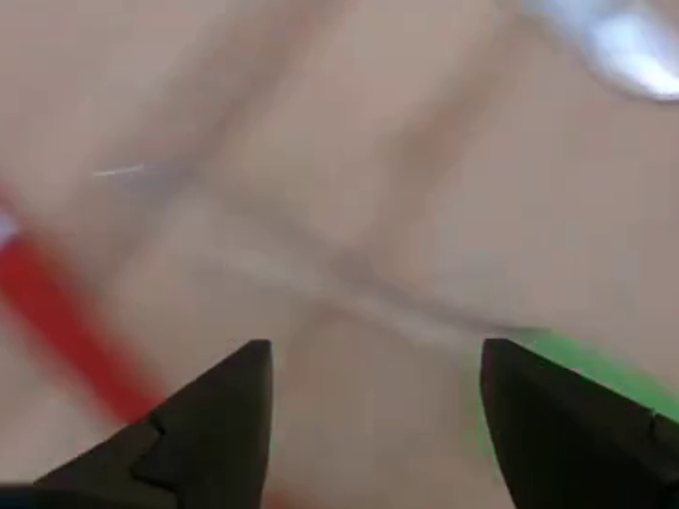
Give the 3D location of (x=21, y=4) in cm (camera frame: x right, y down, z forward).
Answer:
(-8.9, -7.0, 16.4)

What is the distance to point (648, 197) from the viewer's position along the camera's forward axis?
15.4cm

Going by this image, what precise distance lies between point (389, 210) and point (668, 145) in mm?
74

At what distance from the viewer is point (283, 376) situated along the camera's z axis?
5.83 inches

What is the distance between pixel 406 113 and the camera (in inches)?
6.21

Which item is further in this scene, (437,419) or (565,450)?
(437,419)

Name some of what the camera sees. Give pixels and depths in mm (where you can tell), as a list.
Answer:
- red spoon (26,295): 151 mm
- knife blade (592,26): 161 mm
- green spatula (641,387)

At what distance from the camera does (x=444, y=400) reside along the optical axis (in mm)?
147

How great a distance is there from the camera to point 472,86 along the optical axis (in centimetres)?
15.9

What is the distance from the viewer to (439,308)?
15.0 centimetres

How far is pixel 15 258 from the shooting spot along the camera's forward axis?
153 mm

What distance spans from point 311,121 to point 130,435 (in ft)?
0.352

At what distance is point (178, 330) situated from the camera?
15.0 centimetres

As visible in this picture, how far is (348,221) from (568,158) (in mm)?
59

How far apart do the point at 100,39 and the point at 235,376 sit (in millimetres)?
119

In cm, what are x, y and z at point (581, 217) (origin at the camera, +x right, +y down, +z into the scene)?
(6.1, -0.9, 15.3)

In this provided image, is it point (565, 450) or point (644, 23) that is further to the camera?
point (644, 23)
